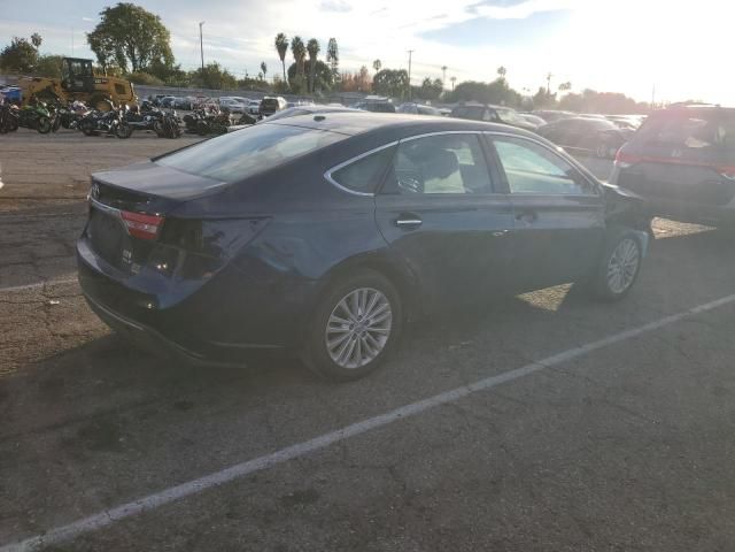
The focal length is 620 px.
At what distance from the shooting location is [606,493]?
2922 millimetres

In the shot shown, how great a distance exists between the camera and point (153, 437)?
3166 mm

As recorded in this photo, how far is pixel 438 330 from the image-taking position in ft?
16.0

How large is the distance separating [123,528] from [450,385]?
6.95 ft

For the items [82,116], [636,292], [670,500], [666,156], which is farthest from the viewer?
[82,116]

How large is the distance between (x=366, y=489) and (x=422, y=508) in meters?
0.27

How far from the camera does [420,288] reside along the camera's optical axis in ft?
13.2

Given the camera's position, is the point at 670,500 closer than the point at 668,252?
Yes

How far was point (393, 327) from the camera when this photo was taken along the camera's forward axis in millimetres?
3953

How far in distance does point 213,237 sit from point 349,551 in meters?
1.61

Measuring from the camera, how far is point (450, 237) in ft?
13.4

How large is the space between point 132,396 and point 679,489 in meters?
2.92

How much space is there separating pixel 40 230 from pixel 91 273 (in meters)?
4.39

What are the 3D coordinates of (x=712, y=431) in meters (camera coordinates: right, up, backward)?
(1.98, -0.89, -3.56)

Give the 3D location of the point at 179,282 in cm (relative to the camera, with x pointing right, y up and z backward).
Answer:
(-95, -3, -314)

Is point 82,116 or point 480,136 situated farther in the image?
point 82,116

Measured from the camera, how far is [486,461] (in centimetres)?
313

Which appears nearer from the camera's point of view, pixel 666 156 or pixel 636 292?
pixel 636 292

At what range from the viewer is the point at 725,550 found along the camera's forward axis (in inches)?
103

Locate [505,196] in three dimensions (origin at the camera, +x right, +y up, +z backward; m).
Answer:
(0.99, 0.57, -4.46)

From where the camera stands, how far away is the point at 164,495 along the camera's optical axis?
273cm

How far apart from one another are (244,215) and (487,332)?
2.43 meters

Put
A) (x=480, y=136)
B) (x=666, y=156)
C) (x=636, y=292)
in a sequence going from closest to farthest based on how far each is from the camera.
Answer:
(x=480, y=136), (x=636, y=292), (x=666, y=156)
